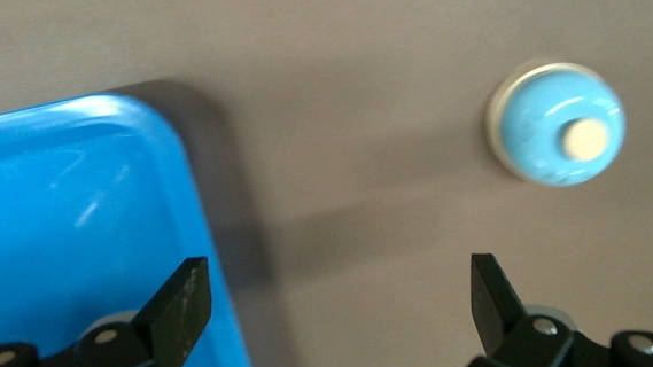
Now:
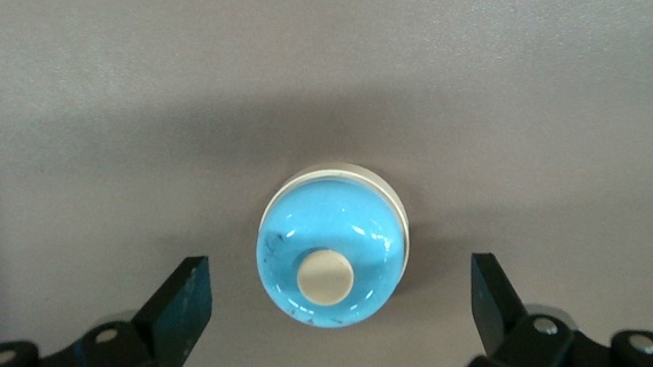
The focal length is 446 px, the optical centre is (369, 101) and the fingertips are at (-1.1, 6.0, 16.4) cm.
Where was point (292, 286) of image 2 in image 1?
[555, 153]
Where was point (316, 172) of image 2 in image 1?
[533, 70]
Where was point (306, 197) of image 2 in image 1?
[545, 87]
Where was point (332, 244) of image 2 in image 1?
[585, 114]
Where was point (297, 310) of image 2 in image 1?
[559, 171]
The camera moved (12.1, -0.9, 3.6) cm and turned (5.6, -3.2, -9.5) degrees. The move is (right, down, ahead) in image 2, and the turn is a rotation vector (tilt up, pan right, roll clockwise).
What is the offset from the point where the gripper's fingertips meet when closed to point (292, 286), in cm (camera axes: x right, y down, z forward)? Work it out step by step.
In image 1: (555, 153)
Lens distortion: small
Corrected for the turn = (555, 153) rotated by (-5.6, 3.2, 9.5) degrees = (574, 233)
Parallax in x = 574 - 292 = 282 px
Pixels from centre = 574 - 369 = 205 px
Depth = (focal length * move right - pixels from centre * move ahead) / parallax = (446 * 12.1 - 205 * 3.6) / 282 = (5396.6 - 738) / 282 = 4658.6 / 282 = 16.5 cm
Right of the camera = (x - centre x) * depth / focal length = (292 - 369) * 16.5 / 446 = -2.8 cm
Down from the camera = (y - centre y) * depth / focal length = (286 - 101) * 16.5 / 446 = 6.8 cm
Offset = (right, down, depth) - fingertips = (-2.8, 6.8, 16.5) - (-1.1, 6.0, 16.4) = (-1.7, 0.8, 0.1) cm
Between the fingers? yes
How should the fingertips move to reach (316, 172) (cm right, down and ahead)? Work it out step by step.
In image 1: (533, 70)
Lens distortion: small
Corrected for the turn = (533, 70) rotated by (-5.6, 3.2, 9.5) degrees = (561, 143)
Parallax in x = 561 - 316 = 245 px
Pixels from centre = 561 - 369 = 192 px
Depth = (focal length * move right - pixels from centre * move ahead) / parallax = (446 * 12.1 - 192 * 3.6) / 245 = (5396.6 - 691.2) / 245 = 4705.4 / 245 = 19.2 cm
Right of the camera = (x - centre x) * depth / focal length = (316 - 369) * 19.2 / 446 = -2.3 cm
Down from the camera = (y - centre y) * depth / focal length = (172 - 101) * 19.2 / 446 = 3.1 cm
Offset = (right, down, depth) - fingertips = (-2.3, 3.1, 19.2) - (-1.1, 6.0, 16.4) = (-1.2, -2.9, 2.8) cm
Between the fingers? no
